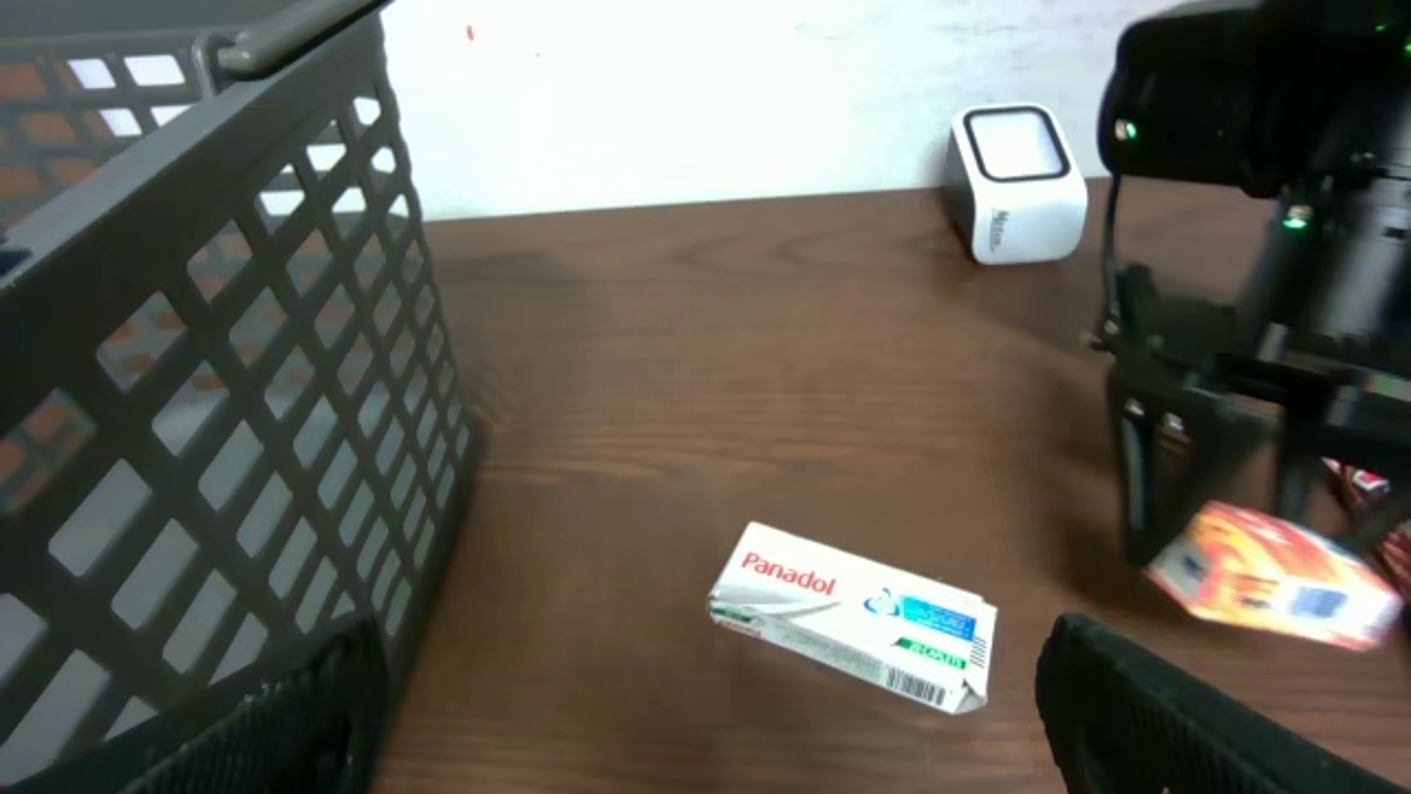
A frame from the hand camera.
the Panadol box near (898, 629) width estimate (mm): 53
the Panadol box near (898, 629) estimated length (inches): 5.0
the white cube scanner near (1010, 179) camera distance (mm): 541
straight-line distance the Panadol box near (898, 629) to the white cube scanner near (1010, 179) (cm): 37.4
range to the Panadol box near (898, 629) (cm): 32.7
